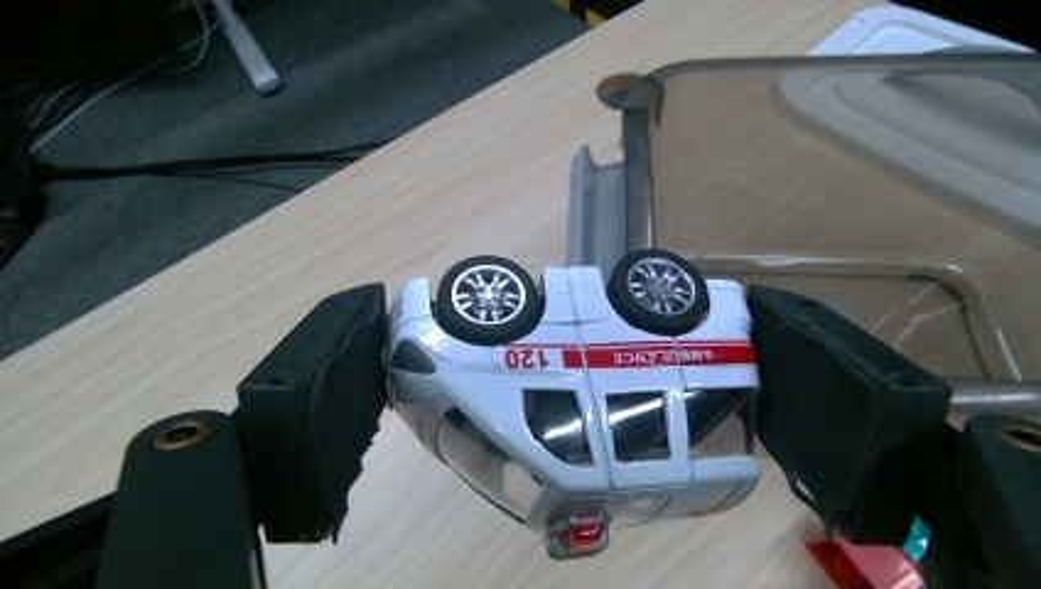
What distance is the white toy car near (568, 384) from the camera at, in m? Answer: Maybe 0.085 m.
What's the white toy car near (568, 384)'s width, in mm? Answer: Close to 59 mm.
